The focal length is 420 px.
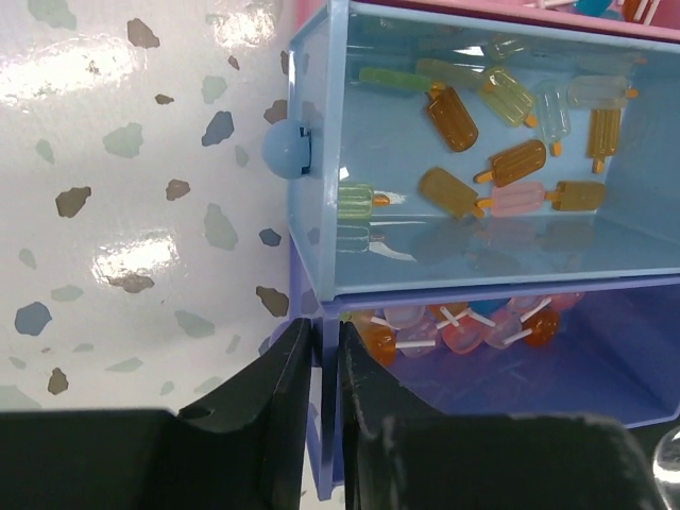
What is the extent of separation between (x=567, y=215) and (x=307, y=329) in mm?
154

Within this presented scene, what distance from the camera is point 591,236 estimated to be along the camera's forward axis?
0.581 ft

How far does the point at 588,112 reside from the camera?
19.1cm

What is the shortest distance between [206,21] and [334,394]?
0.448ft

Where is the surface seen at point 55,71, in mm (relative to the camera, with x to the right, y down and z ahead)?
(-101, -65, 142)

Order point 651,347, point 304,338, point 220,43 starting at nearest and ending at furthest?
point 304,338
point 220,43
point 651,347

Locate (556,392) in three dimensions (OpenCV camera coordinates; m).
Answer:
(0.093, 0.060, 0.183)

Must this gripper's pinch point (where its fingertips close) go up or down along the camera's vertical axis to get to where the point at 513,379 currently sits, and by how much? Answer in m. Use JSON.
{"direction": "down", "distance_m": 0.031}

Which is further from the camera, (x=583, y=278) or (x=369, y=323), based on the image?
(x=369, y=323)

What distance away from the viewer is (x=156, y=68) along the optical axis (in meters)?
0.15

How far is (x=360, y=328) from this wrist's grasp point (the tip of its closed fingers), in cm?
4.5

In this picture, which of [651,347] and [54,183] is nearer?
[54,183]

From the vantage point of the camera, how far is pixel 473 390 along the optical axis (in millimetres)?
181

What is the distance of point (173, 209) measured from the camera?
0.17m

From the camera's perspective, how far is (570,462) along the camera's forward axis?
0.03 meters

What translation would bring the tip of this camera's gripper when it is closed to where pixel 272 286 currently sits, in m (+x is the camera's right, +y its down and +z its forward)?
(-0.026, -0.012, 0.042)

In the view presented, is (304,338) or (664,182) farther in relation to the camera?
(664,182)

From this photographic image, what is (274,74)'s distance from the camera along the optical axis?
0.16 meters

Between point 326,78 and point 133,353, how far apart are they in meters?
0.15

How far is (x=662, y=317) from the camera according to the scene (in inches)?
7.05

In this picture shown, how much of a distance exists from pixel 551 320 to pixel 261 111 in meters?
0.18

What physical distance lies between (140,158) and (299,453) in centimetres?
12.2

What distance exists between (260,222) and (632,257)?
0.15 m

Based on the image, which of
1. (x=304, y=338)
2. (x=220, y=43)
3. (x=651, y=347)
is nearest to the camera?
(x=304, y=338)

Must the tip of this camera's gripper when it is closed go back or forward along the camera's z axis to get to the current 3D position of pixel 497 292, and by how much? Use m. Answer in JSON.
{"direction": "back", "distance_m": 0.020}

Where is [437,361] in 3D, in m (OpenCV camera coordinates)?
(0.043, 0.049, 0.196)

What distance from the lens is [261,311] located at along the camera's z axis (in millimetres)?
193
